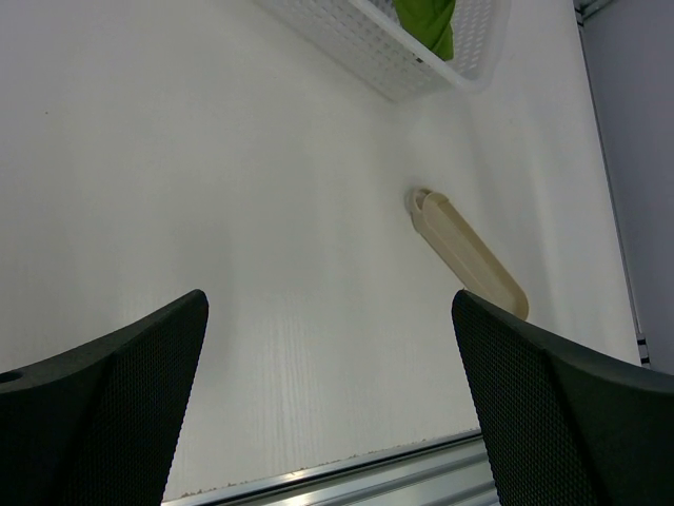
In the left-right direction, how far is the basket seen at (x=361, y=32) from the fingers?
Right 0.028 m
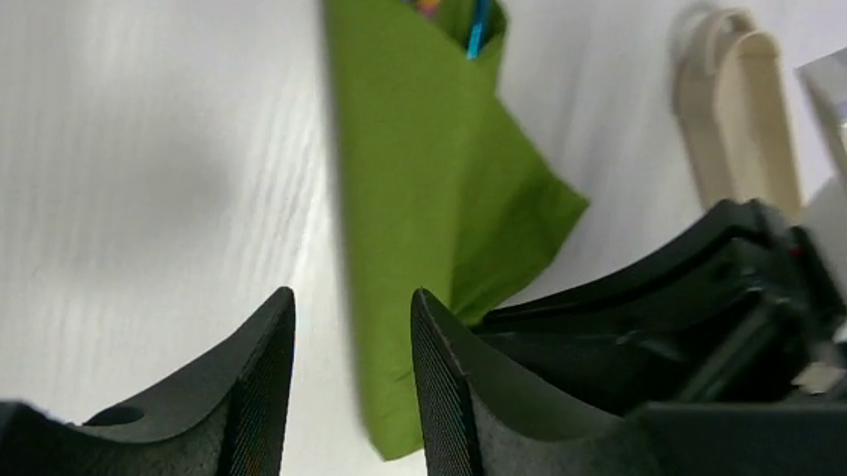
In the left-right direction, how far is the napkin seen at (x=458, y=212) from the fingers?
Right 0.038 m
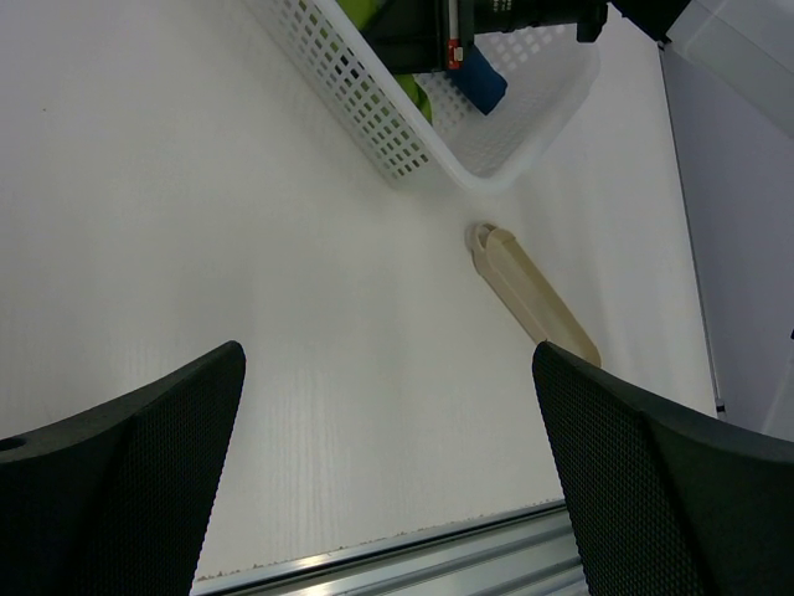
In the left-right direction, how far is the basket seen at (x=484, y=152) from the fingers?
Right 0.077 m
